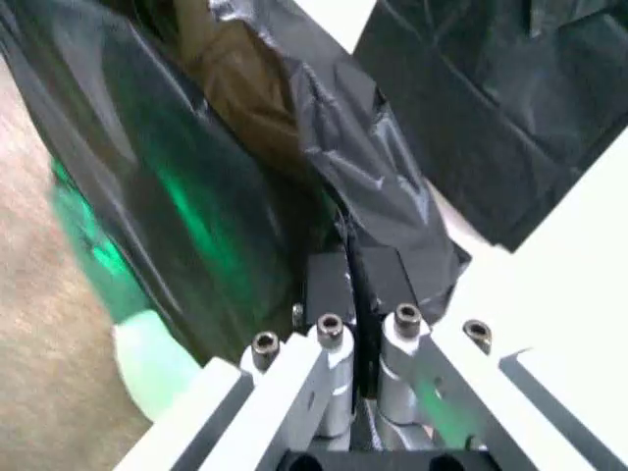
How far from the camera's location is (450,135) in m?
0.456

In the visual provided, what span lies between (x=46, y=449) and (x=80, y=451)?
2.7cm

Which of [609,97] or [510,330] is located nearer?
[609,97]

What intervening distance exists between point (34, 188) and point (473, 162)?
58.6 cm

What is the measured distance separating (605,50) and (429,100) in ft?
0.627

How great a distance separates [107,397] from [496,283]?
546 millimetres

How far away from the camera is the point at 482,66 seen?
1.355 feet

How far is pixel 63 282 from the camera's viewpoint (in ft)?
1.187

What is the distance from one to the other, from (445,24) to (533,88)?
0.126m

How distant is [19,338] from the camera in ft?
1.039

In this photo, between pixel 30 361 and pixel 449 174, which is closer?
pixel 30 361

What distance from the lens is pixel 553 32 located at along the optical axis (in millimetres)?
372

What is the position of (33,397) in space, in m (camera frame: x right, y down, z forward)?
(-0.264, 0.112, 0.300)

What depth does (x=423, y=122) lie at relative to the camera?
18.35 inches

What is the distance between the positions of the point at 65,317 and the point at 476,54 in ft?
1.797

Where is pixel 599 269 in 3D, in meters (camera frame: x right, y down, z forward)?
(0.399, 0.030, 0.435)

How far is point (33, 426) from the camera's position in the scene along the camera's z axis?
0.954ft

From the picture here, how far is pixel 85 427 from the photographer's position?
0.309 meters

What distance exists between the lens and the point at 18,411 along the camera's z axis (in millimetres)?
290

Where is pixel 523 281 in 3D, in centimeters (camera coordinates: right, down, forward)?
(32.9, 4.7, 48.9)

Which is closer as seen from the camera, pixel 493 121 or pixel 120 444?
pixel 120 444
